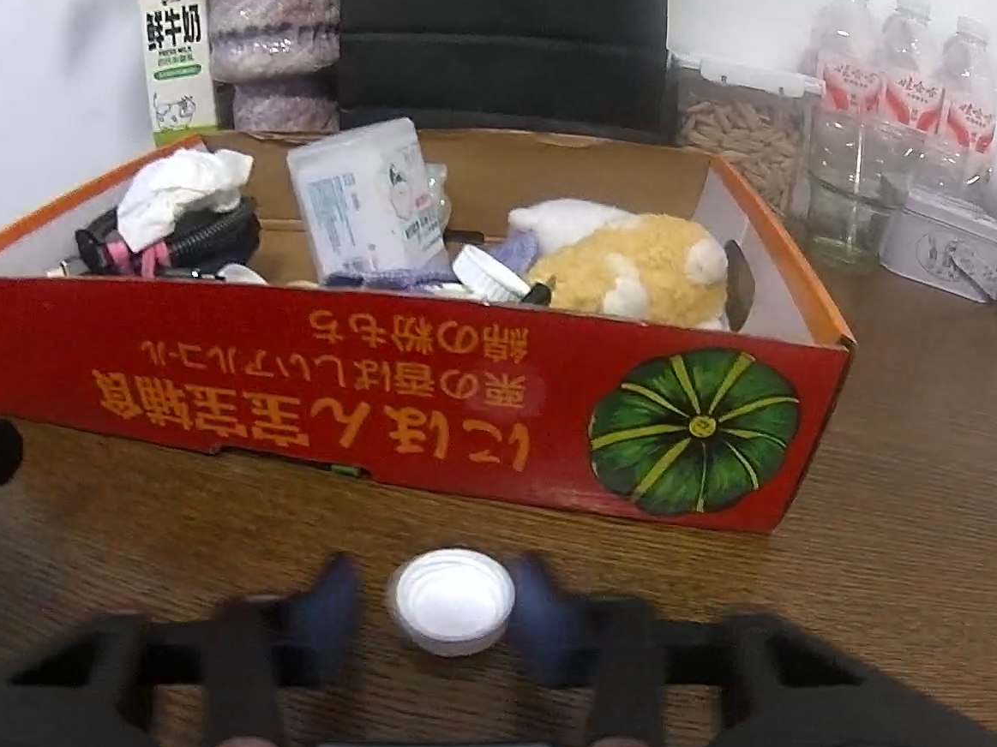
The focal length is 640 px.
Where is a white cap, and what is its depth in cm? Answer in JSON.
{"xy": [451, 600], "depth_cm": 14.9}
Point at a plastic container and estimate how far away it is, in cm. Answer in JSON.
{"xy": [741, 113], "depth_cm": 38.2}
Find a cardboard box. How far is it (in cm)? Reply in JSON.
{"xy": [518, 403], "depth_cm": 17.2}
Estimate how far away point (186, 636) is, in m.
0.084
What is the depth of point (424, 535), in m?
0.189
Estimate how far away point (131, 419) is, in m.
0.216
